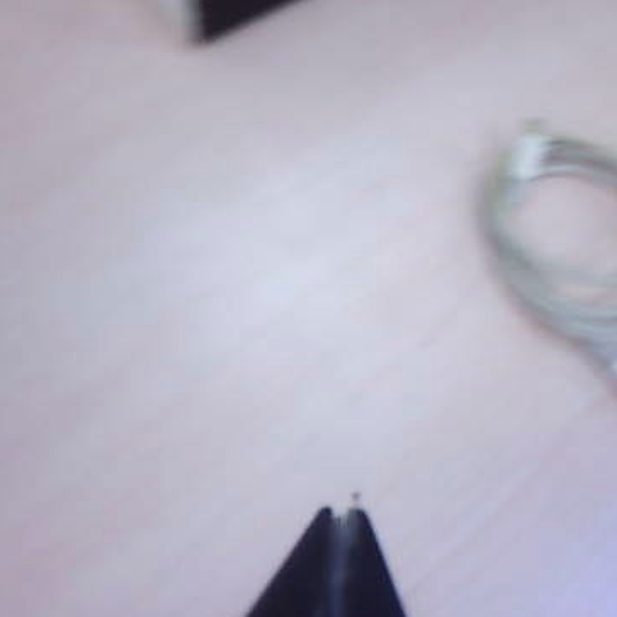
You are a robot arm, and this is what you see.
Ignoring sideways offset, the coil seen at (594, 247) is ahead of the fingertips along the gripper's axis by 7.7in.
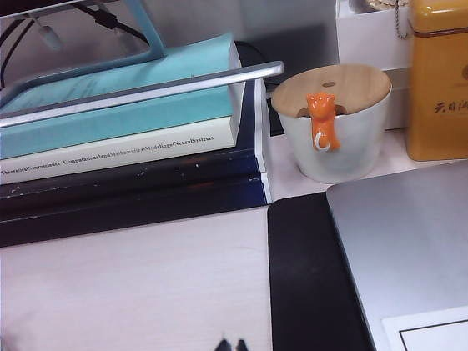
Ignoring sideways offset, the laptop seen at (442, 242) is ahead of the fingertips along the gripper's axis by 5.4in.
